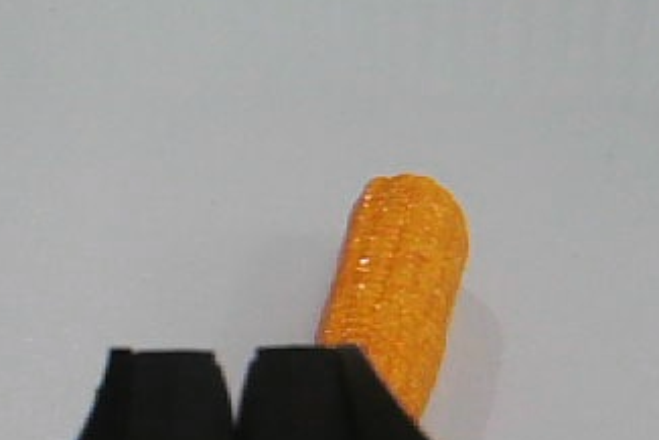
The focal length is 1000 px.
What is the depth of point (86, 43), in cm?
61.0
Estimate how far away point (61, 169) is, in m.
0.484
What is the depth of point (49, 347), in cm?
37.6
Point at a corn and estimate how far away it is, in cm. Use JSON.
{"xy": [400, 276], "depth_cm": 33.3}
